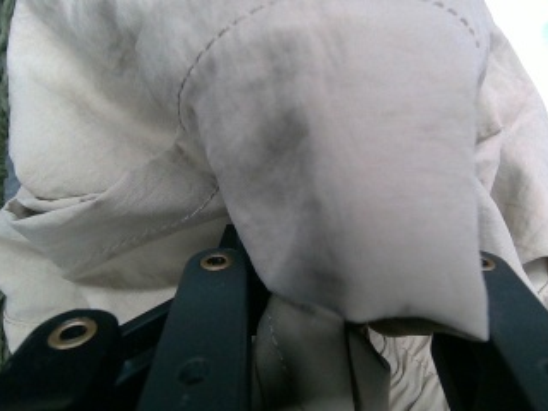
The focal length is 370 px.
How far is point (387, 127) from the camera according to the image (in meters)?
0.066

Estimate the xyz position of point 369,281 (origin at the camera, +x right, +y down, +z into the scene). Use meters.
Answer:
(0.017, 0.013, 0.063)

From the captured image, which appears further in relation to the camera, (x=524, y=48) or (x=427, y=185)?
(x=524, y=48)

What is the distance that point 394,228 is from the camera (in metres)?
0.062

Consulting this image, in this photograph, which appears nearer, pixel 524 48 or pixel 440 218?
pixel 440 218

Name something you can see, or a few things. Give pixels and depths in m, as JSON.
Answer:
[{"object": "cloth", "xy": [324, 129], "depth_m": 0.067}]

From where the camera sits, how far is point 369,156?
6.5 cm

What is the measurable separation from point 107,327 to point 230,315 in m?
0.021

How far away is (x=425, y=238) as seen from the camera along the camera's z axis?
61mm

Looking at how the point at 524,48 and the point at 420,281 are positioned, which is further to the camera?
the point at 524,48

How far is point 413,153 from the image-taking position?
0.213 feet

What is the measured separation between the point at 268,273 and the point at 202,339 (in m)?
0.023

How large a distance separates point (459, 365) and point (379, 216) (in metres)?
0.032

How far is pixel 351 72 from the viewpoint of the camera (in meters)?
0.067

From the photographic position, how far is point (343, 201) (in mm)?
65

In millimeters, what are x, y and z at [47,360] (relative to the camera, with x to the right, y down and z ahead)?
(-34, 23, 58)

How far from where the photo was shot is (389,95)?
6.6cm

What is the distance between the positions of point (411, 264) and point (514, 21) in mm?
433
